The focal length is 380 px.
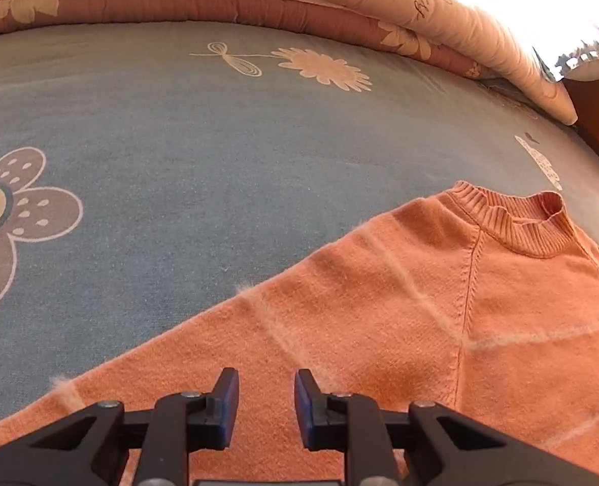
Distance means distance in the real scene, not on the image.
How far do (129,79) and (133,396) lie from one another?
35.8cm

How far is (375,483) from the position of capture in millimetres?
59

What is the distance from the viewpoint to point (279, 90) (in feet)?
1.385

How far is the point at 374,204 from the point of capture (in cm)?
32.1

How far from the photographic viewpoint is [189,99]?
0.364 m

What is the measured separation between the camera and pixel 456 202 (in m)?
0.346

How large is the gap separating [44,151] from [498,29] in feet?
2.838

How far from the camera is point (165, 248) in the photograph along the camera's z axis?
0.232 metres

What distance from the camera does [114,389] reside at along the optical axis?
0.512ft

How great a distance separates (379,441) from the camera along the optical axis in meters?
0.075

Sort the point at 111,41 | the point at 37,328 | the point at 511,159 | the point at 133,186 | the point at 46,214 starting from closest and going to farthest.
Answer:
the point at 37,328 → the point at 46,214 → the point at 133,186 → the point at 111,41 → the point at 511,159

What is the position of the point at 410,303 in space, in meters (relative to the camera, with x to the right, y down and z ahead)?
(0.076, 0.040, 0.249)

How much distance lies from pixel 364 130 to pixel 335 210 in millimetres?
158

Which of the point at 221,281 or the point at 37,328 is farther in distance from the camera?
the point at 221,281

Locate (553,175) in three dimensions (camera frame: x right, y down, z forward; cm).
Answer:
(43.5, -12.7, 53.5)

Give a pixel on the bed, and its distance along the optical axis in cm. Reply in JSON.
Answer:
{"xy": [170, 149], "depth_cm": 30.0}

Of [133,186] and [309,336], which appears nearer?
[309,336]

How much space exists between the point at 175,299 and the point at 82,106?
9.86 inches
